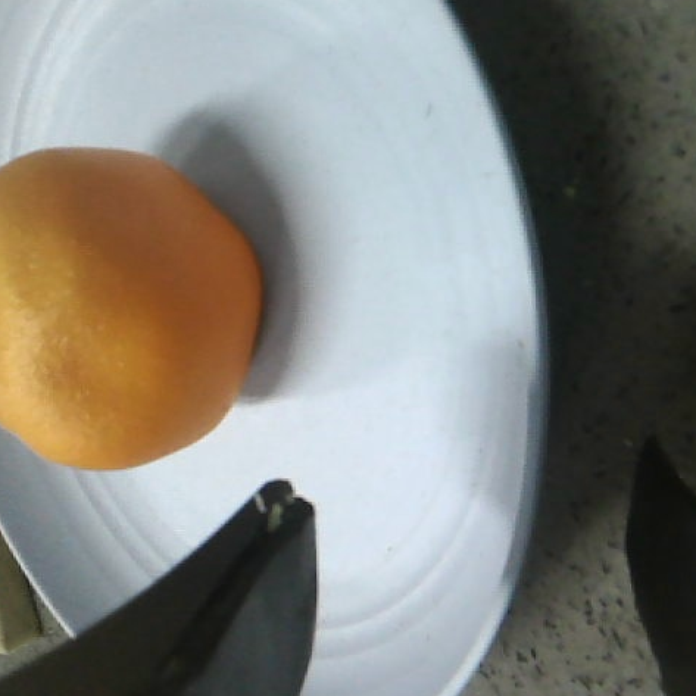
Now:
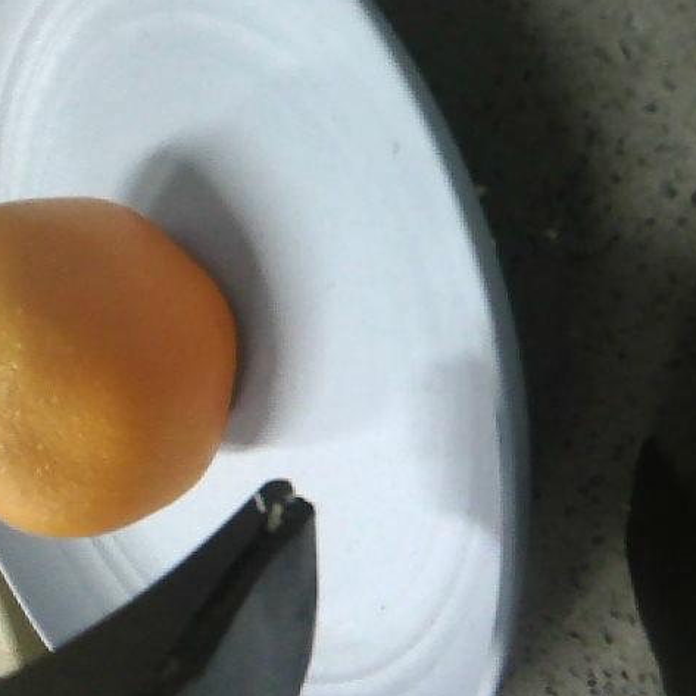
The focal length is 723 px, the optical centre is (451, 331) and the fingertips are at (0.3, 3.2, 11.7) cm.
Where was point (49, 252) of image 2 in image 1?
[99, 192]
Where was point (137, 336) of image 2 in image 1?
[178, 274]
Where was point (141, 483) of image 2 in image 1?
[173, 414]
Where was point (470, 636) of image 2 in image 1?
[478, 567]
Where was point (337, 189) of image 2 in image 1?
[369, 150]
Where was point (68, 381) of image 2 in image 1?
[115, 311]
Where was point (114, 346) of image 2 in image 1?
[157, 282]
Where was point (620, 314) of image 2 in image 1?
[629, 262]
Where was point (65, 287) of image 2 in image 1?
[114, 224]
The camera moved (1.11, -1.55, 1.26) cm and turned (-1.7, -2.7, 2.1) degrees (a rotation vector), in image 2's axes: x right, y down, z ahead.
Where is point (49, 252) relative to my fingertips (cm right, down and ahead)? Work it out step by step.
Match in image 1: (99, 192)
Lens distortion: small
With the camera's turn undone = (99, 192) rotated by (1.7, 2.7, -2.1) degrees = (133, 185)
Disparity in x = 133 − 49 = 84 px
Pixels from centre = 133 − 451 = -318 px
Depth = (focal length × move right − pixels from centre × move ahead) ÷ disparity = (723 × 1.11 − (-318) × 1.26) ÷ 84 = (802.53 − (-400.68)) ÷ 84 = 1203.21 ÷ 84 = 14.3 cm
Right of the camera = (x − centre x) × depth ÷ focal length = (49 − 451) × 14.3 ÷ 723 = -8.0 cm
Down from the camera = (y − centre y) × depth ÷ focal length = (252 − 331) × 14.3 ÷ 723 = -1.6 cm
Offset = (right, down, depth) − fingertips = (-8.0, -1.6, 14.3) − (0.3, 3.2, 11.7) = (-8.3, -4.8, 2.6) cm
Between the fingers? no
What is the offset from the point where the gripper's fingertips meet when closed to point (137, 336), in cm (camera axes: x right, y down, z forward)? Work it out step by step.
Match in image 1: (178, 274)
Lens distortion: small
With the camera's turn undone = (178, 274) rotated by (1.7, 2.7, -2.1) degrees = (213, 263)
Disparity in x = 213 − 137 = 76 px
Pixels from centre = 213 − 451 = -238 px
Depth = (focal length × move right − pixels from centre × move ahead) ÷ disparity = (723 × 1.11 − (-238) × 1.26) ÷ 76 = (802.53 − (-299.88)) ÷ 76 = 1102.41 ÷ 76 = 14.5 cm
Right of the camera = (x − centre x) × depth ÷ focal length = (137 − 451) × 14.5 ÷ 723 = -6.3 cm
Down from the camera = (y − centre y) × depth ÷ focal length = (336 − 331) × 14.5 ÷ 723 = 0.1 cm
Offset = (right, down, depth) − fingertips = (-6.3, 0.1, 14.5) − (0.3, 3.2, 11.7) = (-6.6, -3.1, 2.8) cm
Between the fingers? no
